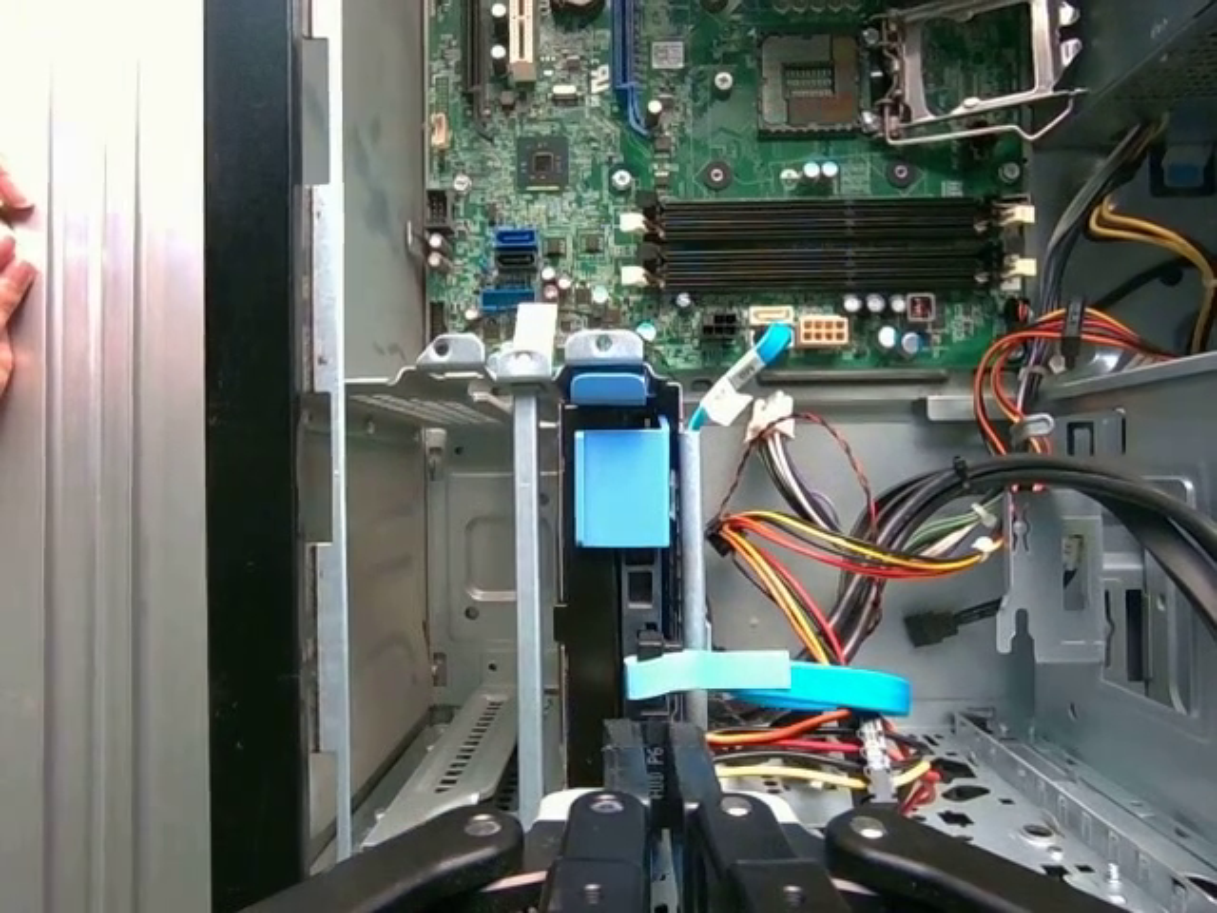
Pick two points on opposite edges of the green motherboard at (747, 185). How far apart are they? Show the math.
Actual span ~ 24.3 cm
Endpoints: (428, 185), (1022, 185)
Span in pixels = 1022 - 428 = 594 px
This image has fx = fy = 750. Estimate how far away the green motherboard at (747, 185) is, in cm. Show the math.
Distance from the camera = focal length * actual span / span in pixels = 750 * 24.3 / 594 = 30.7 cm
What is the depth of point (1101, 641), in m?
0.258
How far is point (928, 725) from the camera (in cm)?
31.5
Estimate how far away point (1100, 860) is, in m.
0.203
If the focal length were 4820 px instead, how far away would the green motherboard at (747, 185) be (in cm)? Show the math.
Distance from the camera = focal length * actual span / span in pixels = 4820 * 24.3 / 594 = 197.2 cm
